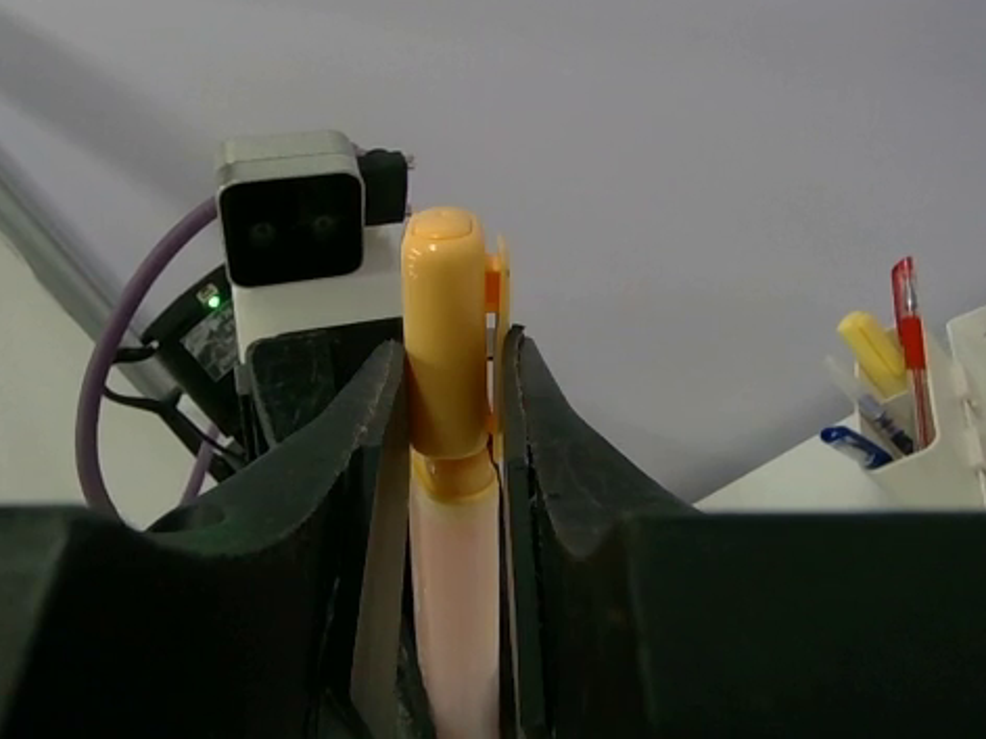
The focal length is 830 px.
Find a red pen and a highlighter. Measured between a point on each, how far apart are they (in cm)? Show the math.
Red pen: pixel (905, 274), depth ≈ 47.3 cm
Highlighter: pixel (876, 353), depth ≈ 49.5 cm
Difference across the image ≈ 4.9 cm
Depth difference = 49.5 − 47.3 = 2.2 cm
Distance = √(difference across the image² + depth difference²) = √(4.9² + 2.2²) = 5.4 cm
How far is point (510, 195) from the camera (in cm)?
71.3
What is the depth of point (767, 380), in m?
0.730
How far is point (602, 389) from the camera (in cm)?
75.7
